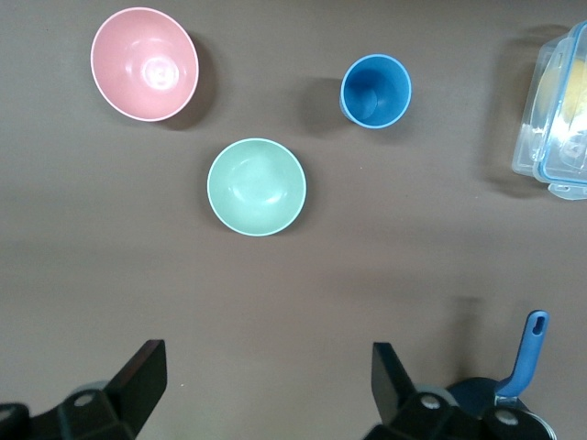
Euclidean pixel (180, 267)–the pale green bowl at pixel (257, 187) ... 18 centimeters
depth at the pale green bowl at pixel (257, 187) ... 54 centimeters
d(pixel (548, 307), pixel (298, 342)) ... 43 centimeters
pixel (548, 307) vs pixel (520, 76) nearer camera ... pixel (520, 76)
